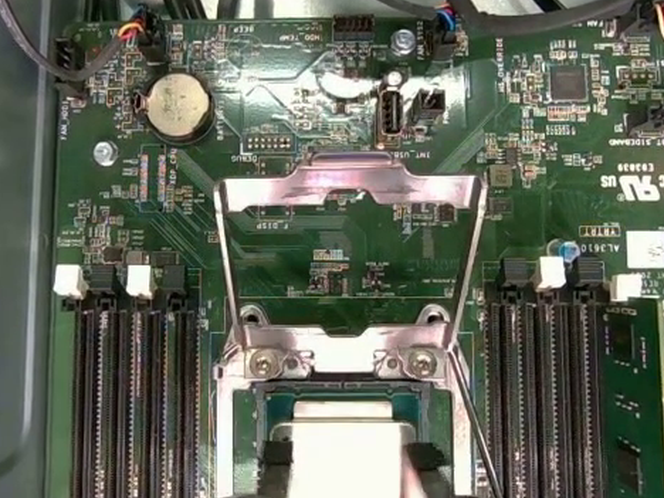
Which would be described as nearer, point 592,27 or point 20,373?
point 20,373

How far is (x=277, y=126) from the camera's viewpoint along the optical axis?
0.575ft

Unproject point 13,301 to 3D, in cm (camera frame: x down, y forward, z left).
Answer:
(1.5, 15.5, 9.0)

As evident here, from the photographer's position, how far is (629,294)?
6.11 inches

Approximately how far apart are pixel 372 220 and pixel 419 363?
4.5cm

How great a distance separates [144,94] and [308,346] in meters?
0.091

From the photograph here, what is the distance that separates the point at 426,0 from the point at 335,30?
0.042m

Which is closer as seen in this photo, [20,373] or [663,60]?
[20,373]

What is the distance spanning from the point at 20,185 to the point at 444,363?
0.135m

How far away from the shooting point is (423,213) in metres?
0.175

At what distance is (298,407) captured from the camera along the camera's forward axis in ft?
0.534

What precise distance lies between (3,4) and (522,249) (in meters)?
0.160

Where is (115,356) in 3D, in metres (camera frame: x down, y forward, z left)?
(0.032, 0.167, 0.065)

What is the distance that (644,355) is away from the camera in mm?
148

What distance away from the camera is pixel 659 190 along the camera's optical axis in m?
0.177

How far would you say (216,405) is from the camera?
0.553 feet

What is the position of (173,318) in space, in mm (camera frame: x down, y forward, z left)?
(21, 168, 48)

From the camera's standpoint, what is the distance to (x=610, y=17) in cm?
17.8

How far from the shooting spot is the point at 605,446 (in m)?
0.167

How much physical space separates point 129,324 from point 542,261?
12.0 centimetres
